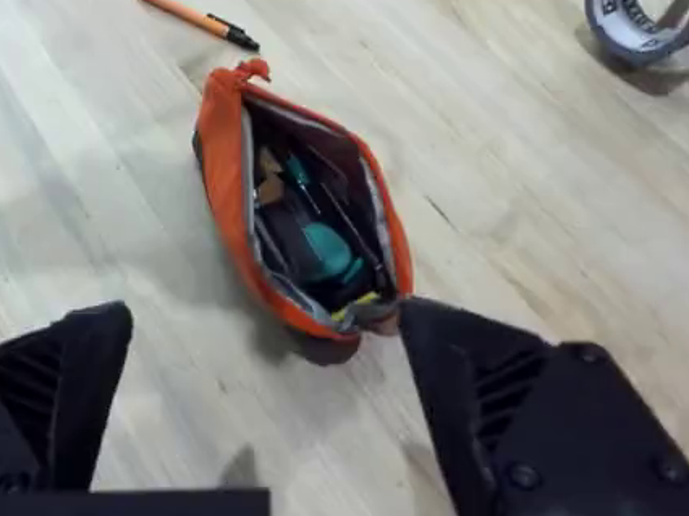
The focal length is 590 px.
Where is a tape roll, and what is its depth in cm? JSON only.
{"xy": [633, 38], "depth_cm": 46.8}
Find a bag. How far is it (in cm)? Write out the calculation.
Location: (298, 198)
Edges: (246, 61), (353, 341)
Size in pixels = √((353 - 246)² + (341 - 61)²) = 300 px
Real size ≈ 21.0 cm
Distance from the camera = focal length × real size / size in pixels = 590 × 21.0 / 300 = 41.3 cm
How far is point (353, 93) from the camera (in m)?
0.505
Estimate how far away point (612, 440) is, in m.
0.109
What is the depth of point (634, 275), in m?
0.419
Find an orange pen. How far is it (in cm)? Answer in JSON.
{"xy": [209, 21], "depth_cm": 54.1}
